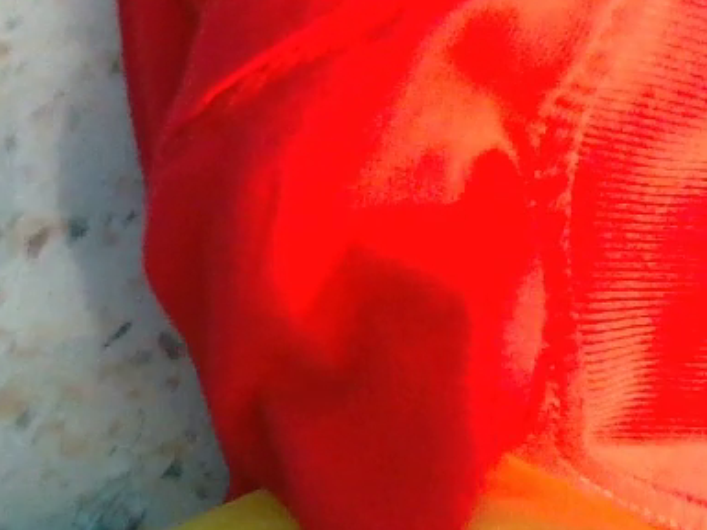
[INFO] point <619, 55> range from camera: 0.09 m
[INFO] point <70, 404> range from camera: 0.08 m
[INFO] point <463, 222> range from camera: 0.07 m
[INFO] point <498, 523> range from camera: 0.07 m
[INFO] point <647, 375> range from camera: 0.10 m
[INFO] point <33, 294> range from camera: 0.08 m
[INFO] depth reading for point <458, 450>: 0.06 m
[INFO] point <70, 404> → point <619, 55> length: 0.08 m
